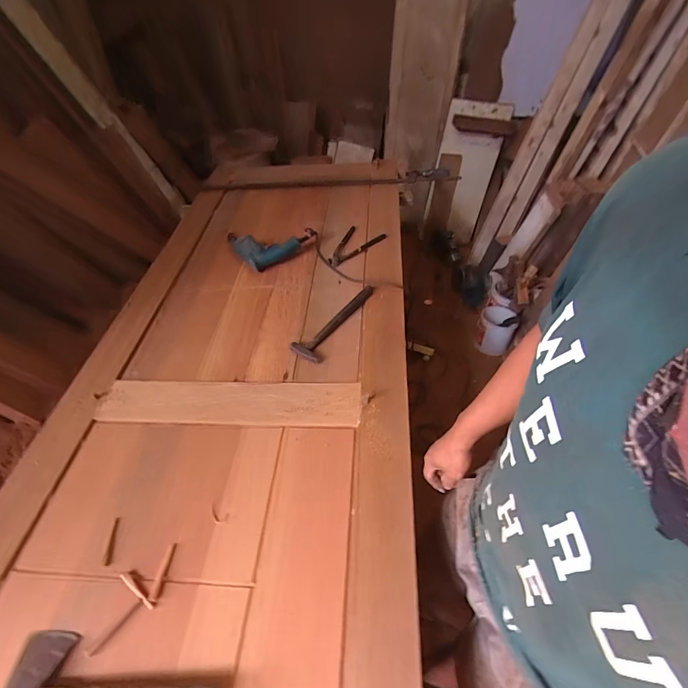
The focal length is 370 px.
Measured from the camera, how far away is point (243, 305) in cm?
107.2

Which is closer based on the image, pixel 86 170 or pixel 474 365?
pixel 86 170

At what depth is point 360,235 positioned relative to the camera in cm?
122.5

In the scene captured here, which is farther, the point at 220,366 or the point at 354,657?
the point at 220,366

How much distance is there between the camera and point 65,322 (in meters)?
1.28

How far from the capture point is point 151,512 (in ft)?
2.33

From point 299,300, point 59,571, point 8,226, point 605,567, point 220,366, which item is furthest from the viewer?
point 8,226

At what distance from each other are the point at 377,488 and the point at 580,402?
1.682 ft

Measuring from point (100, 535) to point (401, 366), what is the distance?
69.3 cm

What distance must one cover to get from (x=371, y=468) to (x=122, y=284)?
4.018 ft

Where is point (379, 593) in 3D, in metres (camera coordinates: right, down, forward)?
(0.056, 0.397, 0.593)

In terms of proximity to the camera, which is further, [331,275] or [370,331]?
[331,275]

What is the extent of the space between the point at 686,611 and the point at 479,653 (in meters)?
0.56

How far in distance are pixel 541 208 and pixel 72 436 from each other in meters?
2.14

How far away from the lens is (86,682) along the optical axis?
0.55 metres

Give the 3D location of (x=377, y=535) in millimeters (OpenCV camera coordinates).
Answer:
(59, 336, 655)

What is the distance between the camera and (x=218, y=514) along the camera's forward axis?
0.69 meters

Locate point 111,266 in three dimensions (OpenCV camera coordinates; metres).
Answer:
(-0.859, -0.287, 1.380)

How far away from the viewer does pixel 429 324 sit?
203.7 centimetres

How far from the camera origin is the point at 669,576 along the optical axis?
0.20m

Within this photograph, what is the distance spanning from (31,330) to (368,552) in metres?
1.20

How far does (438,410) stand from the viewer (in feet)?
5.49

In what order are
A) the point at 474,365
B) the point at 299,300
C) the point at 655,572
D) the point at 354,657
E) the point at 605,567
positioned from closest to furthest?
the point at 655,572, the point at 605,567, the point at 354,657, the point at 299,300, the point at 474,365
